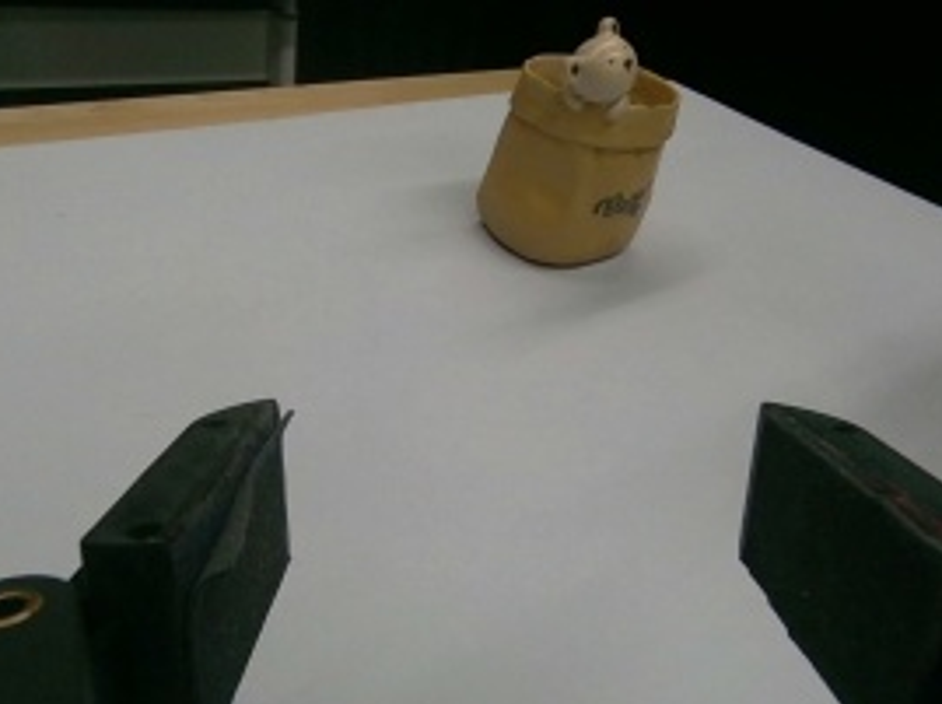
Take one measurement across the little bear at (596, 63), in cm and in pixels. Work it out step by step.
Physical span ≈ 2.7 cm
Edges: (572, 56), (636, 75)
Span in pixels = √((636 - 572)² + (75 - 56)²) = 67 px
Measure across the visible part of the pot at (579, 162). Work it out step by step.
Physical span ≈ 7.3 cm
Edges: (507, 117), (656, 170)
Span in pixels = √((656 - 507)² + (170 - 117)²) = 158 px
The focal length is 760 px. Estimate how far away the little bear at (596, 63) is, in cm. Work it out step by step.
Distance = focal length × physical span / span in pixels = 760 × 2.7 / 67 = 30.6 cm
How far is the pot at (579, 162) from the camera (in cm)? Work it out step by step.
Distance = focal length × physical span / span in pixels = 760 × 7.3 / 158 = 35.1 cm
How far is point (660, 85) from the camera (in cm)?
36.2
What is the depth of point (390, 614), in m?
0.206
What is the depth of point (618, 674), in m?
0.204
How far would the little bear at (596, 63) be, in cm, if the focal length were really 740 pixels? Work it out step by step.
Distance = focal length × physical span / span in pixels = 740 × 2.7 / 67 = 29.8 cm
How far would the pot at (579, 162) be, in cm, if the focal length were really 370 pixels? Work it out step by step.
Distance = focal length × physical span / span in pixels = 370 × 7.3 / 158 = 17.1 cm
